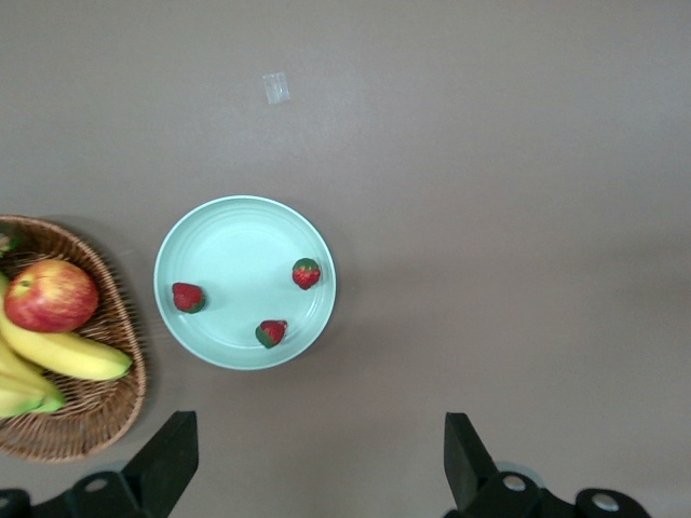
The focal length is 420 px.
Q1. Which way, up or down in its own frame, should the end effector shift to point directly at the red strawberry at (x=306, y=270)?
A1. Up.

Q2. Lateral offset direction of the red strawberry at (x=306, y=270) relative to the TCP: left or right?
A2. Left.

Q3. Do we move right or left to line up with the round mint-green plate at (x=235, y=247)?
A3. Left.

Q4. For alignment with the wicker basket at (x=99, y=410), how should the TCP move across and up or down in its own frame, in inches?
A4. Left 11.1 inches; down 5.4 inches.

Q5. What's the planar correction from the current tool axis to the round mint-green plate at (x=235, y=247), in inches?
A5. Left 4.7 inches; up 2.1 inches.

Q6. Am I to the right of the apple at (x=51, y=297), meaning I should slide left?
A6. Yes.

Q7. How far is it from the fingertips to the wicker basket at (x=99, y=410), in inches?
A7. 17.4 inches.

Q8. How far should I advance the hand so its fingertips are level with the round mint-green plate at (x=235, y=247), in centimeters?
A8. 31.8 centimeters.

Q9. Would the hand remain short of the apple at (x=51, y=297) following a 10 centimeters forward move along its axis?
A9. Yes.

